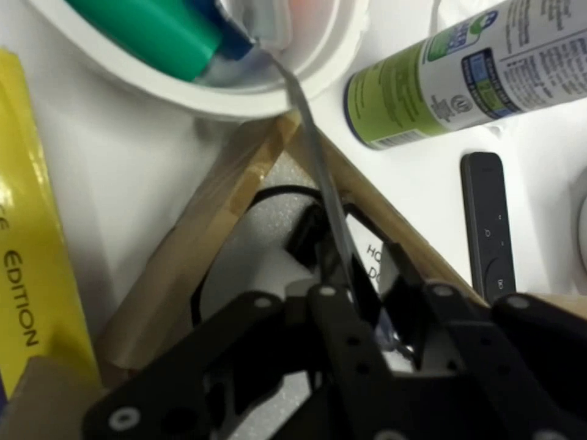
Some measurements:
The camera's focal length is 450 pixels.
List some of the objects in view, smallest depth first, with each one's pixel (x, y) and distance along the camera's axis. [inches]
white bowl: [328, 34]; 7.2 in
black remote control: [483, 181]; 12.9 in

